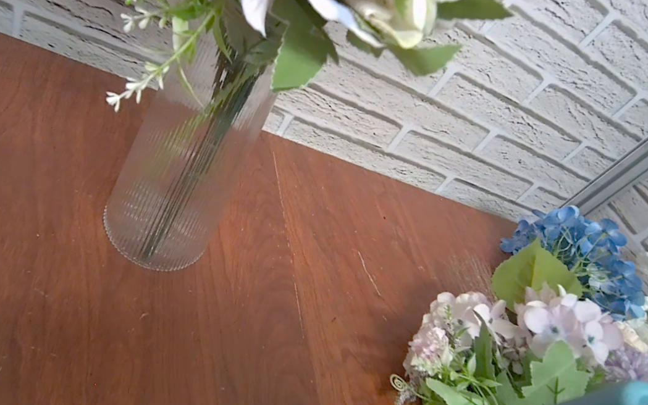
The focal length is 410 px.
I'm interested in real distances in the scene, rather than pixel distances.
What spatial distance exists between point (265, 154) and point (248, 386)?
0.26 meters

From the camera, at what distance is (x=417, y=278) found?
506 millimetres

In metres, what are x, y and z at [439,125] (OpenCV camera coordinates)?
(0.161, -0.104, 0.620)

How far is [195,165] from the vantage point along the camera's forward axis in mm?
273

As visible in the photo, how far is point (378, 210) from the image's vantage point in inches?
21.84

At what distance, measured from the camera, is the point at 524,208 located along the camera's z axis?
801 millimetres

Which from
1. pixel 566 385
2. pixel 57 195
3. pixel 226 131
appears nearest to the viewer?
pixel 226 131

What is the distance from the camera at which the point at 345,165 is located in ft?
1.90

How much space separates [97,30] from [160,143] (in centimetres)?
23.8

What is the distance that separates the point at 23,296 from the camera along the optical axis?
24.7cm

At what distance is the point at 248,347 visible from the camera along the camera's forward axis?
31.9cm

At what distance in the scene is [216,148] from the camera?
0.886 ft

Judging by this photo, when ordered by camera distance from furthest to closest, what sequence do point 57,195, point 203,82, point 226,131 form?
point 57,195 > point 226,131 > point 203,82

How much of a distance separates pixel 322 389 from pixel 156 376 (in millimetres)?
133

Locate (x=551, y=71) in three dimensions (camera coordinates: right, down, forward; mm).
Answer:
(305, -167, 605)

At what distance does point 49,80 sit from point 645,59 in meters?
0.75

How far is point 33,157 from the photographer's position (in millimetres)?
311

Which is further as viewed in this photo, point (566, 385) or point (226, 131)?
point (566, 385)

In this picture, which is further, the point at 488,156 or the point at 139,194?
the point at 488,156

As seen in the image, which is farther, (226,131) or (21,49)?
(21,49)

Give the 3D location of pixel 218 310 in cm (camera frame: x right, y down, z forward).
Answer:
(-8.6, 8.1, 32.4)

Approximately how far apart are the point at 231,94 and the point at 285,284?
0.19 meters

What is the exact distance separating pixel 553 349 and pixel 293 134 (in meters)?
0.37
